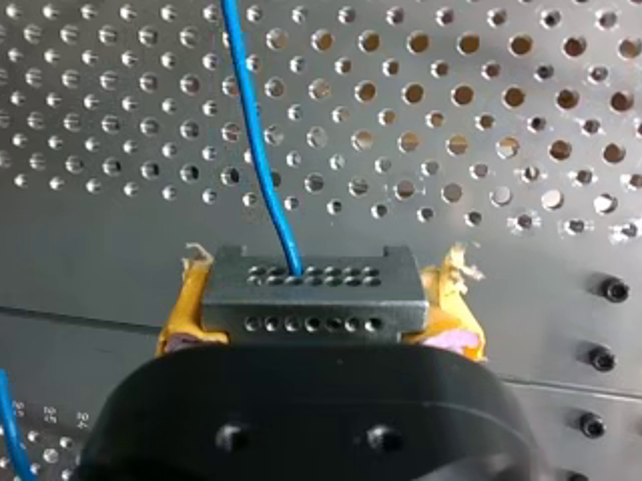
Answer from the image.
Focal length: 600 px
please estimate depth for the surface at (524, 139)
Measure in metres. The surface at (524, 139) sits about 0.247 metres away.
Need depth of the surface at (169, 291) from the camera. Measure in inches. The camera is 11.6 inches from the surface at (169, 291).
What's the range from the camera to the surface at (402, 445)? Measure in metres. Estimated at 0.071 metres.
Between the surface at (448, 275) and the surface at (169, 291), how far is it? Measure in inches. Close to 7.6 inches.
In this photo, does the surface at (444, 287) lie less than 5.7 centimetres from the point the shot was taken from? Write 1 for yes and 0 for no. 0
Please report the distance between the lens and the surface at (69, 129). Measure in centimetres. Somewhere near 29.0 centimetres.
